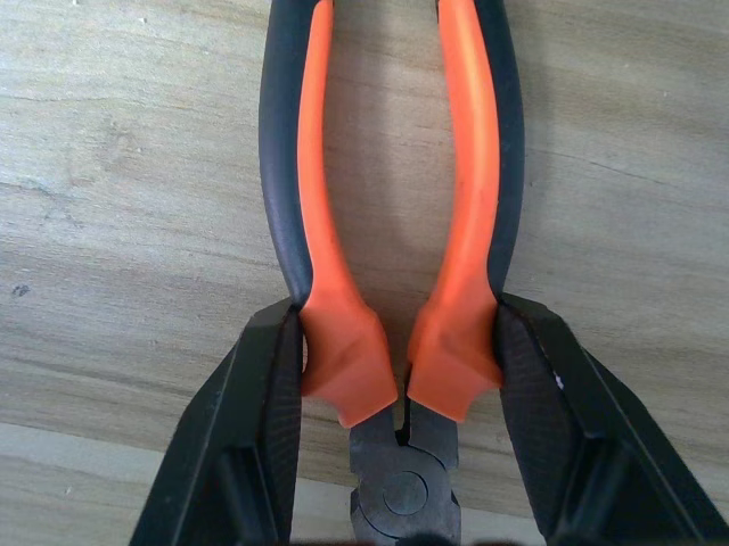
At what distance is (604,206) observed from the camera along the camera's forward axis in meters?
0.108

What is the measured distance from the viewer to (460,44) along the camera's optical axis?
0.088m

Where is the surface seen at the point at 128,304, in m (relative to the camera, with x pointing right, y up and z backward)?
(-0.055, -0.007, -0.107)

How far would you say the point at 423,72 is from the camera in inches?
4.04

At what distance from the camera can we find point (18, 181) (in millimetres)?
105

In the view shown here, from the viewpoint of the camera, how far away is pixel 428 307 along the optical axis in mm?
91

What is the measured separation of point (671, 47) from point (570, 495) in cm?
10.6

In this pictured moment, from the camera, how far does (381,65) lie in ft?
0.335

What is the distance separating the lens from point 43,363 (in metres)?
0.108

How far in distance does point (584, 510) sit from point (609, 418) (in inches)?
0.59

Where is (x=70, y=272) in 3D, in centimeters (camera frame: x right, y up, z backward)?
(-6.9, 0.1, -10.6)

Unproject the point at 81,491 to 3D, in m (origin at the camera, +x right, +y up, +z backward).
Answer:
(-0.069, -0.054, -0.111)

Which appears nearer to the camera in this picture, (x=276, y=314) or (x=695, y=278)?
(x=276, y=314)

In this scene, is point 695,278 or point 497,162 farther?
point 695,278

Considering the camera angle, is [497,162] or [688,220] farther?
[688,220]

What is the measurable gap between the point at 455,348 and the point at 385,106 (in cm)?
5.7

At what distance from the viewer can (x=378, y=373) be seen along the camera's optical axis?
9.1 centimetres

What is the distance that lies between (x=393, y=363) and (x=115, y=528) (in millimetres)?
82

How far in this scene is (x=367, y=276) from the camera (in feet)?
0.338

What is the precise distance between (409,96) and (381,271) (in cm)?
4.1

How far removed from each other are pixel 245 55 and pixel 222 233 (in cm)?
4.2
